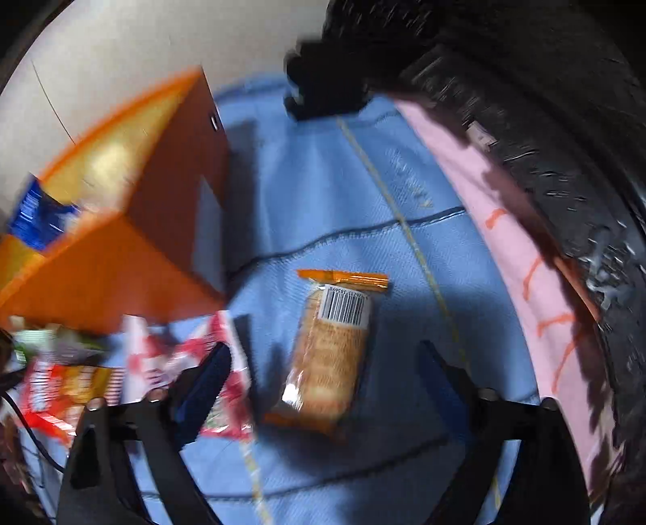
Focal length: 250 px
<question>hey which is further back, pixel (401,397) or the orange box at (121,250)</question>
<answer>pixel (401,397)</answer>
<question>the depth at the orange-wrapped cake bar at (329,355) in m?</question>
<answer>about 0.127 m</answer>
<question>How much extra distance from the camera does pixel (380,242) have compared with pixel (260,432) in m?</question>
<answer>about 0.055 m</answer>
<question>Estimate the real-world distance between the orange-wrapped cake bar at (329,355) and the orange box at (121,250). (Unit: m)</question>
<answer>about 0.116 m</answer>
